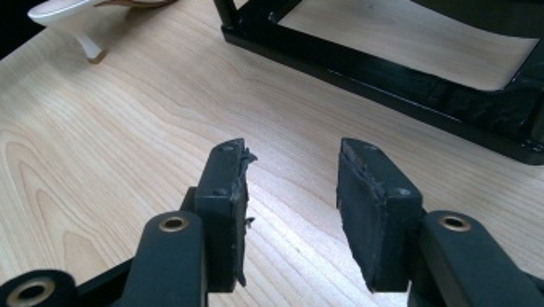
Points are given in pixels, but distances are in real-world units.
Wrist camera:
pixel (465, 87)–pixel (210, 119) distance:
17.7 cm
distance between pixel (5, 221) and pixel (411, 8):
36.5 cm
depth reading for pixel (316, 135):
23.7 cm
